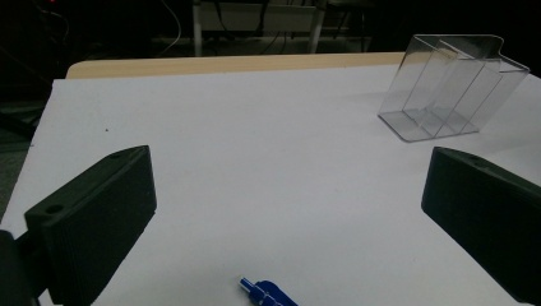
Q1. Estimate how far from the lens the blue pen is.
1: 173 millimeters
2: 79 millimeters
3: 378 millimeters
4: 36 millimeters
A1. 1

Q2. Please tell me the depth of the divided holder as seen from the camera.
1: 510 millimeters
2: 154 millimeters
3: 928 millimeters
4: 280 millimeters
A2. 4

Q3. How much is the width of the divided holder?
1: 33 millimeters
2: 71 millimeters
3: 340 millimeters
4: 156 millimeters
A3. 4

